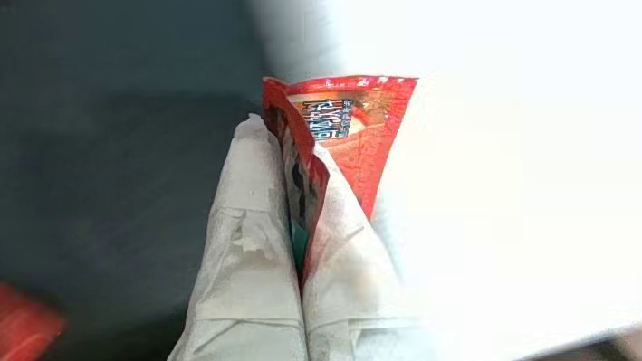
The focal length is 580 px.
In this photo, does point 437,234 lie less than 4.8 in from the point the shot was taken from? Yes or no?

No

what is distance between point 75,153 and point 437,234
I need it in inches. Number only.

4.8

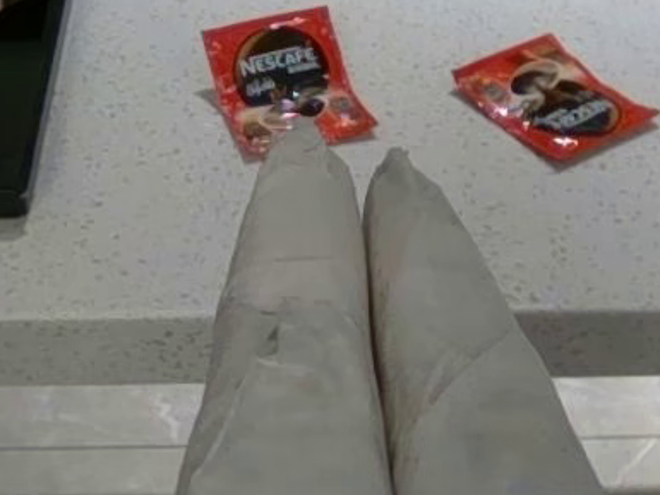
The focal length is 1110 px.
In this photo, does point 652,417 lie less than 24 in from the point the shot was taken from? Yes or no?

No

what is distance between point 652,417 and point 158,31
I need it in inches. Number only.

43.4

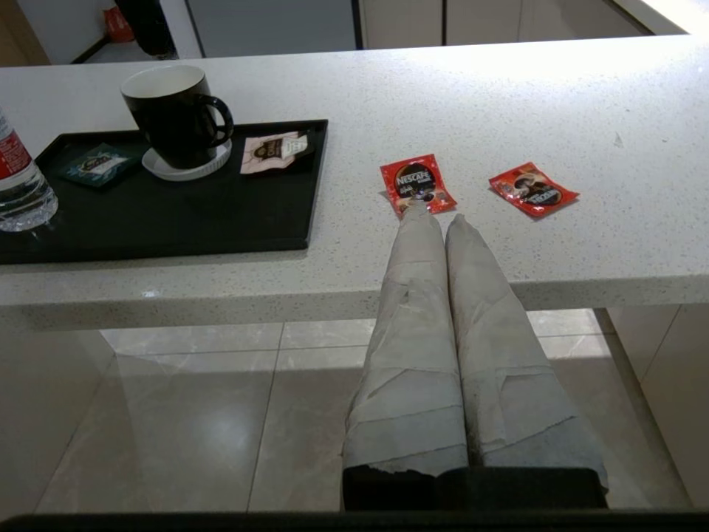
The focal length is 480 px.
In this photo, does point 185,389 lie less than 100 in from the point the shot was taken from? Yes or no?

Yes

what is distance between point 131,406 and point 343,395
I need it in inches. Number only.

23.3

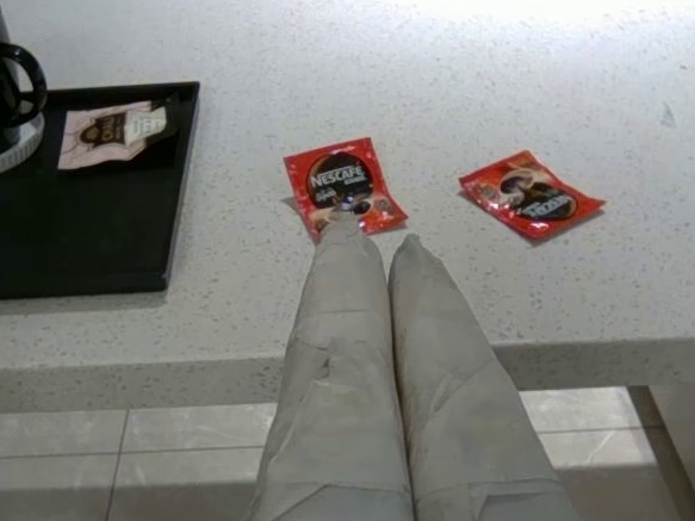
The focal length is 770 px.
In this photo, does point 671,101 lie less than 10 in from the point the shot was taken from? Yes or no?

No

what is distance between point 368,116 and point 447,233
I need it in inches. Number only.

6.3

